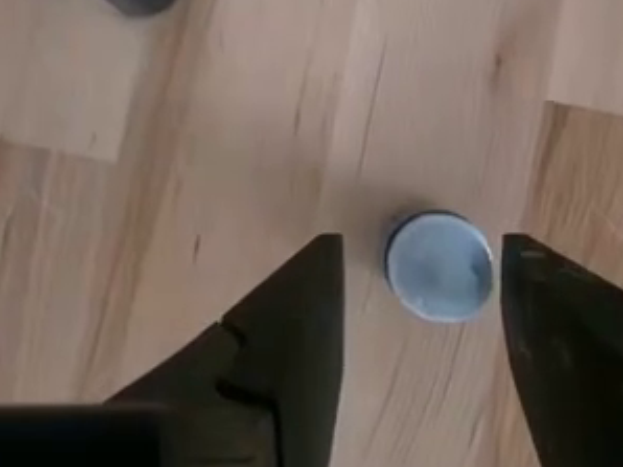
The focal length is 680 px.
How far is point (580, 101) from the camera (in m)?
0.147
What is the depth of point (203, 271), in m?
0.143
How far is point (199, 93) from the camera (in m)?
0.145
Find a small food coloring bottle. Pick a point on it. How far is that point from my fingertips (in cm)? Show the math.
Where the fingertips would meet: pixel (428, 259), depth ≈ 10.9 cm
Small food coloring bottle: pixel (440, 264), depth ≈ 11.0 cm
Ahead = object depth - fingertip depth = 11.0 - 10.9 = 0.1 cm
Right of the fingertips ≈ 0.2 cm
Down from the fingertips ≈ 0.1 cm
Distance = √(ahead² + right² + down²) = √(0.1² + 0.2² + 0.1²) = 0.2 cm
